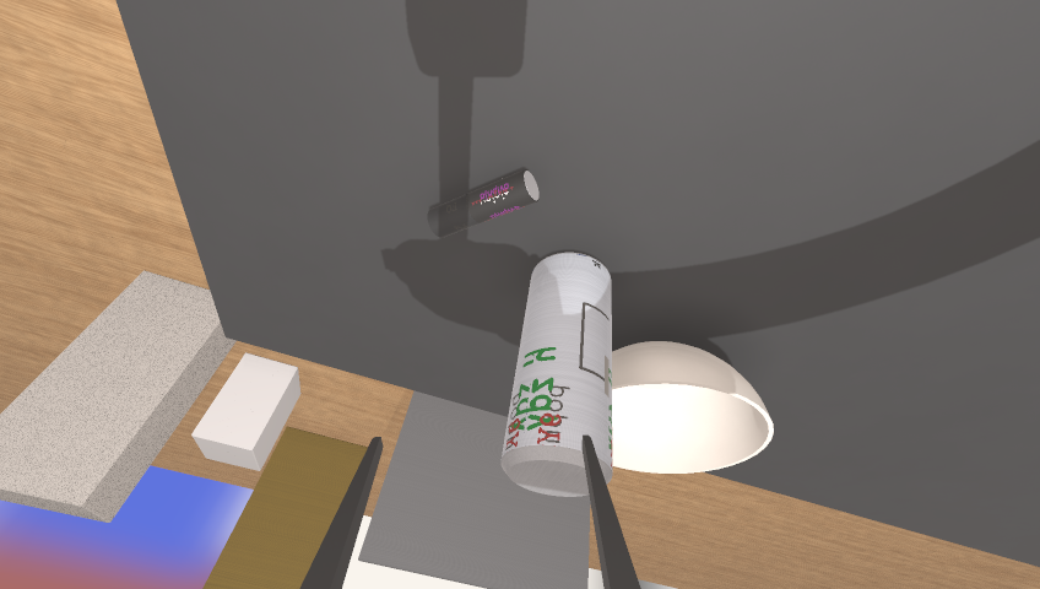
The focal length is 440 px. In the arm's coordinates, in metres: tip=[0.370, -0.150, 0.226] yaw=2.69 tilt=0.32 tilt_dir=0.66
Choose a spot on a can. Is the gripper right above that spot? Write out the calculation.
Can: at (562, 378)
Spot straight below the gripper: (530, 199)
Gap right in the image: about 0.026 m
Gap up in the image: about -0.047 m
Image right, in the arm's axes = (cos(yaw), sin(yaw)) = (cos(2.69), sin(2.69)) = (-0.900, 0.436)
Image up, in the arm's axes = (-sin(yaw), cos(yaw)) = (-0.436, -0.900)
Move = gap right * image right + gap up * image up = 0.026 * (-0.900, 0.436) + (-0.047) * (-0.436, -0.900) = (-0.003, 0.054) m
Goal = tip + move = (0.370, -0.150) + (-0.003, 0.054) = (0.367, -0.096) m
Distance to move = sqrt((-0.003)^2 + 0.054^2) = 0.054 m
Lined up (within 0.02 m)? 0.054 >= 0.02, so no
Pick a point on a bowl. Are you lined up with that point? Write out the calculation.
Bowl: at (682, 412)
Spot straight below the gripper: (530, 199)
Gap right in the image: about 0.136 m
Gap up in the image: about -0.206 m
Image right, in the arm's axes = (cos(yaw), sin(yaw)) = (cos(2.69), sin(2.69)) = (-0.900, 0.436)
Image up, in the arm's axes = (-sin(yaw), cos(yaw)) = (-0.436, -0.900)
Move = gap right * image right + gap up * image up = 0.136 * (-0.900, 0.436) + (-0.206) * (-0.436, -0.900) = (-0.033, 0.245) m
Goal = tip + move = (0.370, -0.150) + (-0.033, 0.245) = (0.337, 0.095) m
Distance to move = sqrt((-0.033)^2 + 0.245^2) = 0.247 m
Lined up (within 0.02 m)? 0.247 >= 0.02, so no
